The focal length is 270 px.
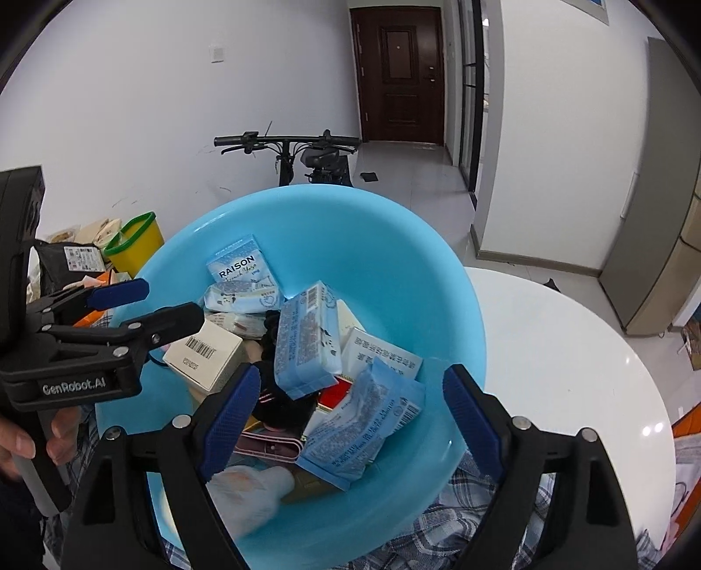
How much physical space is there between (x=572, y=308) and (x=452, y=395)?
352 millimetres

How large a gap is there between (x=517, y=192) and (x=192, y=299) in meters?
1.484

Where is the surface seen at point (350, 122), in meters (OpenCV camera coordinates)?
(0.015, -2.158, 2.907)

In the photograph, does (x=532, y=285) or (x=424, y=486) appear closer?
(x=424, y=486)

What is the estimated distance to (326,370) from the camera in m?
0.153

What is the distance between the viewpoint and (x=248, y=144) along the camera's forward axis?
724 millimetres

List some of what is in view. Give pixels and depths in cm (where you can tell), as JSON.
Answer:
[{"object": "round light-blue plastic basin", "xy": [456, 316], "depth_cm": 14.2}, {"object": "blurred white plastic bottle", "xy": [248, 487]}]

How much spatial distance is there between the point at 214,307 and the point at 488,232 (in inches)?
60.24

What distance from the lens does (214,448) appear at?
0.224 feet

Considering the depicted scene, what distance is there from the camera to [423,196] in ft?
7.061

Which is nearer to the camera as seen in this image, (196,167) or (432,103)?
(196,167)

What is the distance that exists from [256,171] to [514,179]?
1377mm

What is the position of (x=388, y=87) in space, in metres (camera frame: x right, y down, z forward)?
(0.548, -2.846, 2.889)

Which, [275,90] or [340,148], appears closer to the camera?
[340,148]

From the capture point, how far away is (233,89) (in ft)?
3.050

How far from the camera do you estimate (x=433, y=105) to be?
2923 mm

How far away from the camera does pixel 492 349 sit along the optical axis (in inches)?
10.79

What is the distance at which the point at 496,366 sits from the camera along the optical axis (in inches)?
10.17
